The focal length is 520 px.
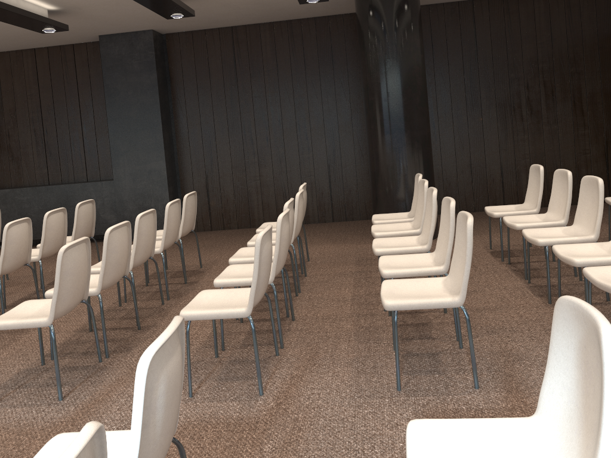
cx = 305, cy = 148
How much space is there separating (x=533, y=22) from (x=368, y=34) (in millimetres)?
2968

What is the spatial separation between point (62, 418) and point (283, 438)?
128cm

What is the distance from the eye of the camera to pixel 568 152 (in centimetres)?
768

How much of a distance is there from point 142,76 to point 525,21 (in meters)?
5.72

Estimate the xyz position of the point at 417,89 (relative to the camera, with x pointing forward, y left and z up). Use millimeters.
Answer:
(6211, -1336, 696)

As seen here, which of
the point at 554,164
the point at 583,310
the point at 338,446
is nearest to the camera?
the point at 583,310

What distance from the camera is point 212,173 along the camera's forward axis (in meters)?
8.21

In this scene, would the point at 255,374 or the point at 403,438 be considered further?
the point at 255,374

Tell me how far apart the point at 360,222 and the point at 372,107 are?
224cm

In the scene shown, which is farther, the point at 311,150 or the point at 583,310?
the point at 311,150

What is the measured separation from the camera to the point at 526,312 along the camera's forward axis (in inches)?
149

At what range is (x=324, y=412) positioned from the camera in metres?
2.69

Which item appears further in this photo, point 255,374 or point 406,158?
point 406,158

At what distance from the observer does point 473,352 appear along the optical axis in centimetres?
279

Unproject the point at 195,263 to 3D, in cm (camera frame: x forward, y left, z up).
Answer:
(620, 130, -136)

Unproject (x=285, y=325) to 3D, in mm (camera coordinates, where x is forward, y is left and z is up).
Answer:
(3953, 151, -1339)

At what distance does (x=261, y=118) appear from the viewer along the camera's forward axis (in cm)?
810

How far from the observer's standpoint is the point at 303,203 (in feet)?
16.1

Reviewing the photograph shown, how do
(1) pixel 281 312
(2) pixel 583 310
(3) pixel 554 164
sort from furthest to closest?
(3) pixel 554 164 → (1) pixel 281 312 → (2) pixel 583 310

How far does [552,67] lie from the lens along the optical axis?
7.65 m

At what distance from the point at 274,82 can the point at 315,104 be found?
72cm

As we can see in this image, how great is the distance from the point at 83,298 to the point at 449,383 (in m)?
2.38

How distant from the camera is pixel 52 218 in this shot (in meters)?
5.12
